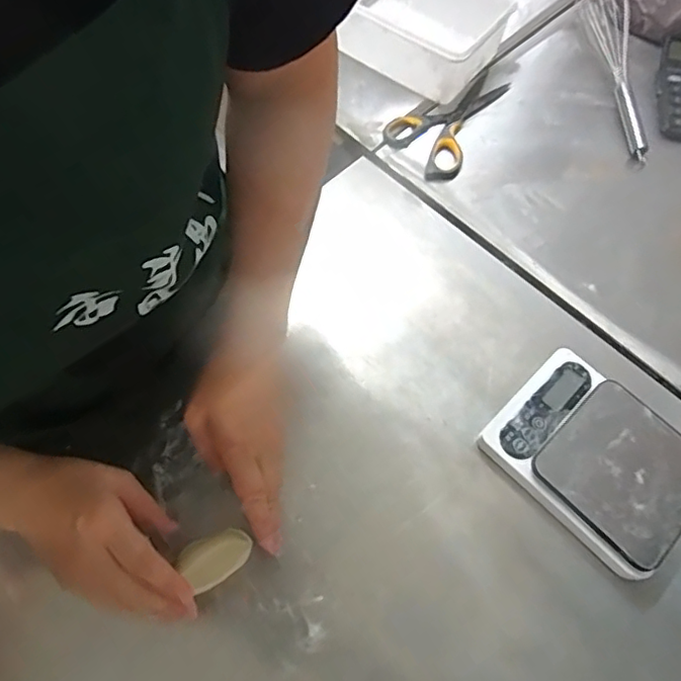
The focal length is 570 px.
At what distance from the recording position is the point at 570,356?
21.84 inches

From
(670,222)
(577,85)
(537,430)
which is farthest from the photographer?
(577,85)

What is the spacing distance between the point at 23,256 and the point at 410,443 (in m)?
0.369

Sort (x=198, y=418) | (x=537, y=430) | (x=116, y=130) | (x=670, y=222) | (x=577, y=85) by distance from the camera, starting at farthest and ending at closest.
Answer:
(x=577, y=85) → (x=670, y=222) → (x=537, y=430) → (x=198, y=418) → (x=116, y=130)

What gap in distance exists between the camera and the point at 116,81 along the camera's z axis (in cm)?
22.8

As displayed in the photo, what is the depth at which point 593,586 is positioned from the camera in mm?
491

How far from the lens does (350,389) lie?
0.556m

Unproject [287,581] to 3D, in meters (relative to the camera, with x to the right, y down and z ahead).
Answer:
(-0.044, 0.203, 0.478)

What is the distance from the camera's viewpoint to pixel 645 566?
0.460 m

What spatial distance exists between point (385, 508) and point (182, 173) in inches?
13.72

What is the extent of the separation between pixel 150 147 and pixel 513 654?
455 millimetres

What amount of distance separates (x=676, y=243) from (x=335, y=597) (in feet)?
1.744

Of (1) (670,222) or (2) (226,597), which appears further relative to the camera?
(1) (670,222)

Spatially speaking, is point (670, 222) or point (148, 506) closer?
point (148, 506)

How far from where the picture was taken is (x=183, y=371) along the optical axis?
522mm

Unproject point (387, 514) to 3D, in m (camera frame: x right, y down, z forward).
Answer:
(0.042, 0.157, 0.513)

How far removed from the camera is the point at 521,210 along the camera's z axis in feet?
2.147

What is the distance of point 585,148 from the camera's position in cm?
69.7

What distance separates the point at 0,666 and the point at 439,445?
1.840 ft

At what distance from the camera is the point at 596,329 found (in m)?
0.592

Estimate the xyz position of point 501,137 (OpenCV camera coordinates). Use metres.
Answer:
(0.200, -0.253, 0.707)

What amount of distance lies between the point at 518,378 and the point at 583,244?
7.73 inches

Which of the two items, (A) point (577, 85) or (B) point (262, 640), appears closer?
(B) point (262, 640)
